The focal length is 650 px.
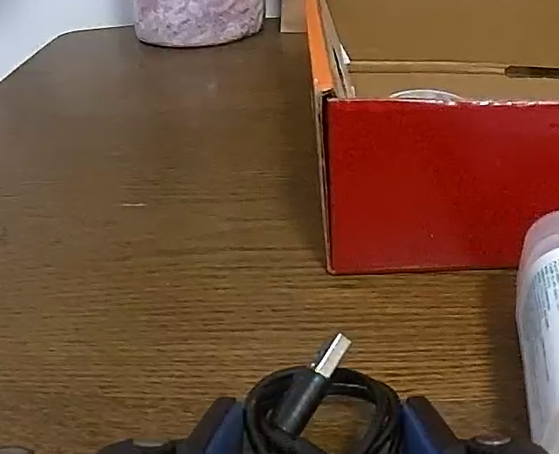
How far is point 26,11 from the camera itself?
62.3 centimetres

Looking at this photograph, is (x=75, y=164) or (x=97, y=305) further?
(x=75, y=164)

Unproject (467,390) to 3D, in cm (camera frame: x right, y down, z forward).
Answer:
(5.8, 5.1, 19.2)

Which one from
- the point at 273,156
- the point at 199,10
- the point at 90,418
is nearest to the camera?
the point at 90,418

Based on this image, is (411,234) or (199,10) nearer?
(411,234)

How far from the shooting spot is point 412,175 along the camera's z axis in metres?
0.219

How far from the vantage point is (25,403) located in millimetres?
199

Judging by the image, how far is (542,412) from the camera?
14.8cm

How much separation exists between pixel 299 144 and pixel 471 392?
188 millimetres

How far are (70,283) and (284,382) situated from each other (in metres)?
0.125

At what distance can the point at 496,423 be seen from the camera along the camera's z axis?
0.180 metres

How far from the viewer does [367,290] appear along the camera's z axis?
0.239 m

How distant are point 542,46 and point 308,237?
0.265 m

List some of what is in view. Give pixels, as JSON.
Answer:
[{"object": "coiled black USB cable", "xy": [302, 412]}]

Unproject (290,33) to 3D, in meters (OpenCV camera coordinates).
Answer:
(0.008, -0.162, 0.528)

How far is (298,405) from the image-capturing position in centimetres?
15.7

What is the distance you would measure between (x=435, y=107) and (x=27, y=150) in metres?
0.259

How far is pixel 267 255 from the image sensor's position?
0.860ft
